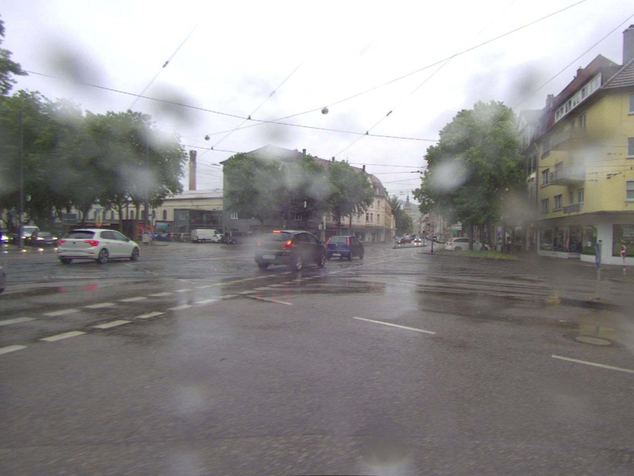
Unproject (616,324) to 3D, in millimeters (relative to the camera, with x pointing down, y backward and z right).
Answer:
(1470, -6650, 5279)

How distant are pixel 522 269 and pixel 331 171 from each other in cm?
5490

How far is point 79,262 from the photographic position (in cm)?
1564

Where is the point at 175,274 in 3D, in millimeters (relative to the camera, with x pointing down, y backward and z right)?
(1098, -12457, -4446)

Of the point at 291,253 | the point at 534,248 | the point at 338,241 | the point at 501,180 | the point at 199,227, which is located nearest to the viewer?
the point at 291,253

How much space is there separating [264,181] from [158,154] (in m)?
15.1

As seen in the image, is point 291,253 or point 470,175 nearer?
point 291,253

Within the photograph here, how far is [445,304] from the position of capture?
8225mm

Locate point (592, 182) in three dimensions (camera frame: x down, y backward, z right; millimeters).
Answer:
(-3794, -26785, 19445)

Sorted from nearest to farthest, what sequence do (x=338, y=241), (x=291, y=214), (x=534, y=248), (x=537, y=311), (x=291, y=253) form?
(x=537, y=311), (x=291, y=253), (x=338, y=241), (x=534, y=248), (x=291, y=214)

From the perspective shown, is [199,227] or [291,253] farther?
[199,227]

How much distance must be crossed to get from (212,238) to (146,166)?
1612 centimetres

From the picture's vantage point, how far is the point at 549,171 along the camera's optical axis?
103 ft

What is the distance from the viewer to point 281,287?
14.6 m

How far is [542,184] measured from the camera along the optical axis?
37207 millimetres

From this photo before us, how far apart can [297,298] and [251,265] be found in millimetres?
7091

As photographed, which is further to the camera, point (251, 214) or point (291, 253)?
point (251, 214)

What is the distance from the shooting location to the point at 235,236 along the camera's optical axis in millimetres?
63832

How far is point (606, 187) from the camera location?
2557 cm

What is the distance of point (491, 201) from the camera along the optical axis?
33.9 metres

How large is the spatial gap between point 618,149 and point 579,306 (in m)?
23.2

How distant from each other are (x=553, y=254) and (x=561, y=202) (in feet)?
14.1

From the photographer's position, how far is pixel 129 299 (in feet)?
26.3
